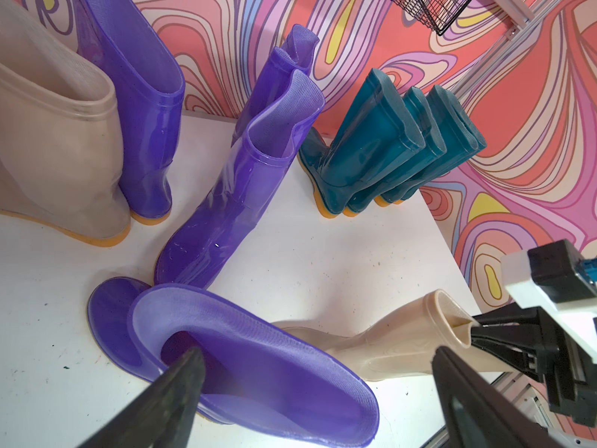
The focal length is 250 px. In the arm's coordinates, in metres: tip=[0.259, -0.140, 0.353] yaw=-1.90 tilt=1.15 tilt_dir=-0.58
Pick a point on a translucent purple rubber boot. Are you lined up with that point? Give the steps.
Translucent purple rubber boot: at (119, 41)
Where the gripper would land if it went straight down: (196, 395)
Offset right in the picture ≈ -0.155 m
Offset up in the picture ≈ 0.227 m
Picture right, in the arm's axes = (cos(yaw), sin(yaw)) = (cos(-1.90), sin(-1.90)) = (-0.323, -0.946)
Picture up, in the arm's axes = (-sin(yaw), cos(yaw)) = (0.946, -0.323)
Move = offset right × picture right + offset up × picture up = -0.155 × (-0.323, -0.946) + 0.227 × (0.946, -0.323) = (0.265, 0.073) m
Goal = tip + move = (0.259, -0.140) + (0.265, 0.073) = (0.524, -0.067) m
Distance to move = √(0.265² + 0.073²) = 0.275 m
Lined up (within 0.02 m)? 0.275 ≥ 0.02, so no
